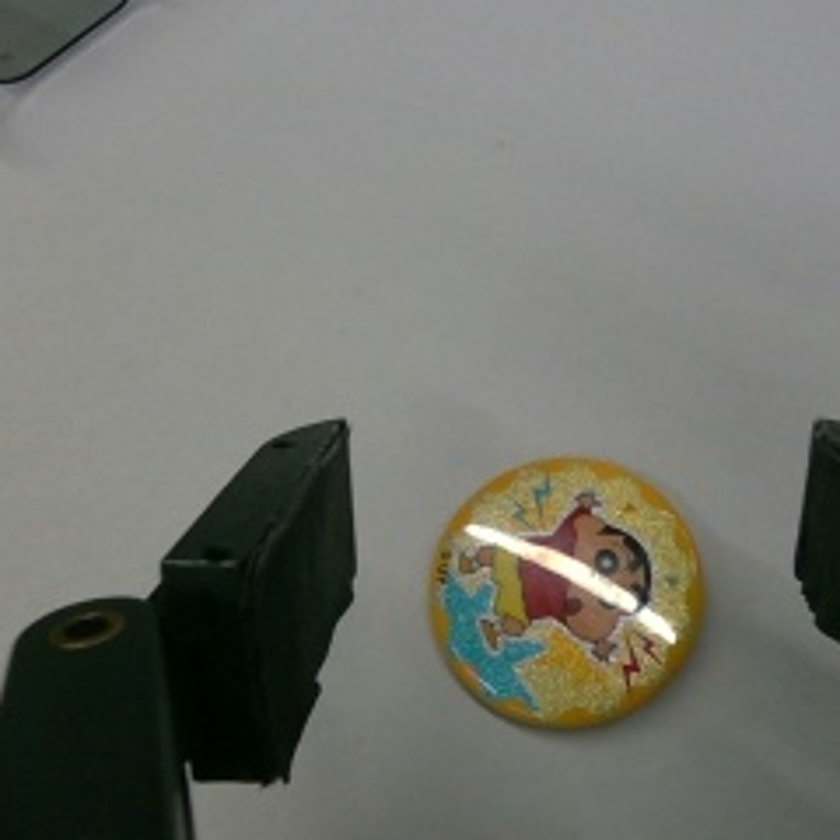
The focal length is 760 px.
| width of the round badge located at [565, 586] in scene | 0.04 m |
